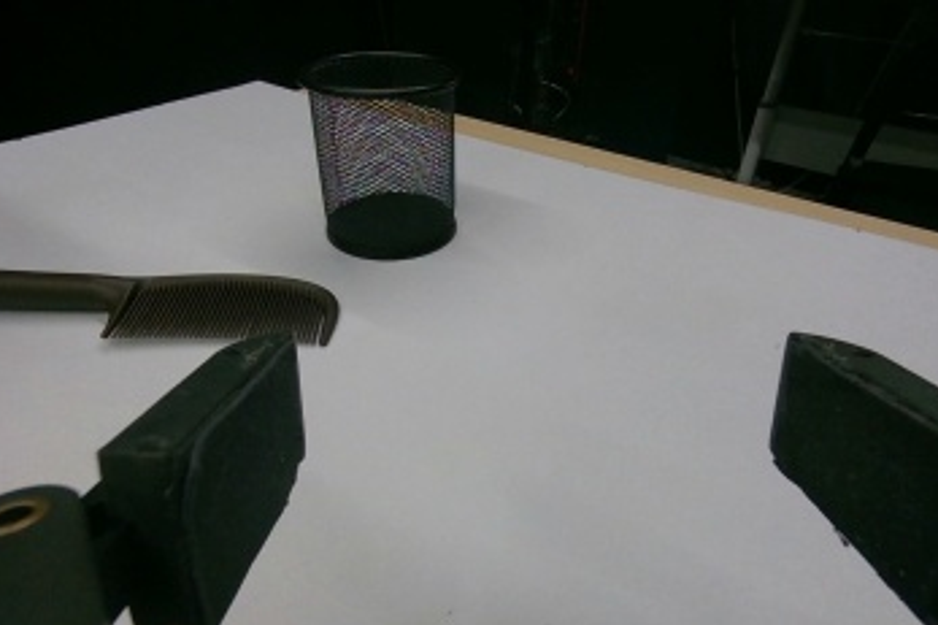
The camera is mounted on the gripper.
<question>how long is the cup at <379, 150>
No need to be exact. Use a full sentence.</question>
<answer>The estimated length of the cup at <379, 150> is 5 in.</answer>
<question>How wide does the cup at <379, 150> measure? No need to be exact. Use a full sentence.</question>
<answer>Measured across, the cup at <379, 150> comes to 3 in.</answer>
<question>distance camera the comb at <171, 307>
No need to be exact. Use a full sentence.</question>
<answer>Looking through the camera, the comb at <171, 307> is about 12 in away.</answer>
